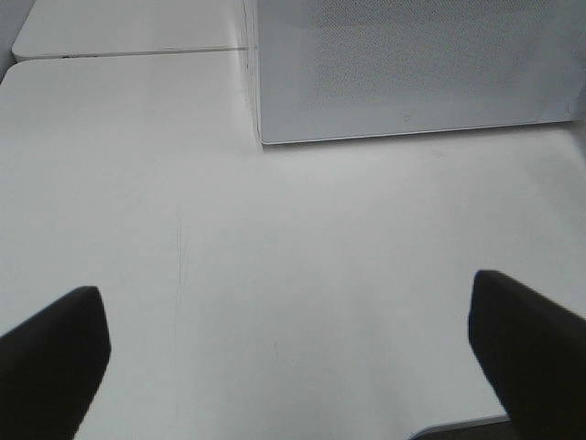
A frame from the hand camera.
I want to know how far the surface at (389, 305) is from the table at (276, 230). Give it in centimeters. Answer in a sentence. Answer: From the surface at (389, 305) to the table at (276, 230) it is 13.5 centimeters.
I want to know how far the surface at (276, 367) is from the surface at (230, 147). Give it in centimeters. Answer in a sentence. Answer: From the surface at (276, 367) to the surface at (230, 147) it is 27.8 centimeters.
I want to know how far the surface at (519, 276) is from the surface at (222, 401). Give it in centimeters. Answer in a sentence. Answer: From the surface at (519, 276) to the surface at (222, 401) it is 29.5 centimeters.
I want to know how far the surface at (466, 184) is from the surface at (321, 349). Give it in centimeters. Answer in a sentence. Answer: From the surface at (466, 184) to the surface at (321, 349) it is 26.1 centimeters.
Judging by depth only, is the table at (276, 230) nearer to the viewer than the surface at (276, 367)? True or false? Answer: false
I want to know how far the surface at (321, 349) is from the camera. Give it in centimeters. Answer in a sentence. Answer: The camera is separated from the surface at (321, 349) by 38.1 centimeters.
